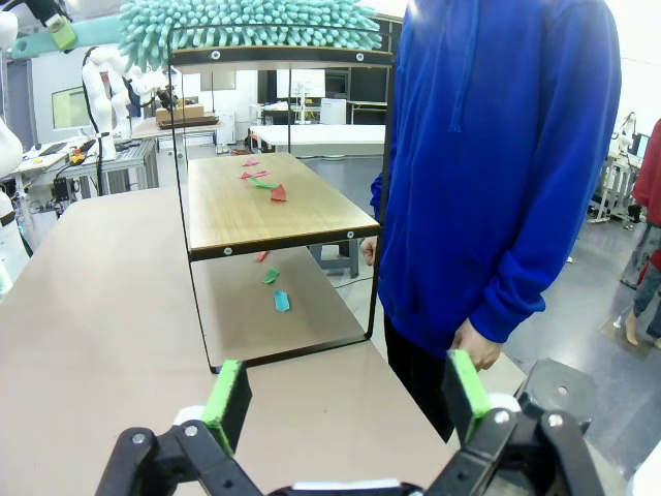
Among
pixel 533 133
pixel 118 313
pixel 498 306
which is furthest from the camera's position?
pixel 118 313

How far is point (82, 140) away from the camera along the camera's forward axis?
2431 mm

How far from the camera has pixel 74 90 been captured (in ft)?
7.803

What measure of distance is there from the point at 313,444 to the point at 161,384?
7.51 inches

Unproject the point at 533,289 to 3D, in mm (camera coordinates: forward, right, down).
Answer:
(417, 254, 42)

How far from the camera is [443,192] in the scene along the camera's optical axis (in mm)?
468

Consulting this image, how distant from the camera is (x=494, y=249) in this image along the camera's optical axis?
45.3 cm

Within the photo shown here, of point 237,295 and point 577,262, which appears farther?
point 577,262

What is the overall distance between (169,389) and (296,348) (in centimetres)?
16.6

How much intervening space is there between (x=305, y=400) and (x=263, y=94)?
630.1 centimetres

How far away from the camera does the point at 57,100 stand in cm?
241.1

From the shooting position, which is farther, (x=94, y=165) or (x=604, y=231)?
(x=604, y=231)

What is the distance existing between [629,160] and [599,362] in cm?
338.4

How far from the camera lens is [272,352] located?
0.449 m

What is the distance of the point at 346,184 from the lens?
3.898 m

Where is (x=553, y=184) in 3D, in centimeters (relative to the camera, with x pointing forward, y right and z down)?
(36.2, 25.0, -8.1)

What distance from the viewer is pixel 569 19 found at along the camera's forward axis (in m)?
0.280

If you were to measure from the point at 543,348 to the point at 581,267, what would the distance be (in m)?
1.298

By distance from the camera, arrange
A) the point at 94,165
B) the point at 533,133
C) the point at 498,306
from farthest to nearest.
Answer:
the point at 94,165 > the point at 498,306 > the point at 533,133

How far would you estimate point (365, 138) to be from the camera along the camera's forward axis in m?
1.943

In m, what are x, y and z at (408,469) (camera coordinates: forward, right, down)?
(0.308, 0.074, 0.202)

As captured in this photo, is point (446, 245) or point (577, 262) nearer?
point (446, 245)

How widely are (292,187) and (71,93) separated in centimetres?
311.0
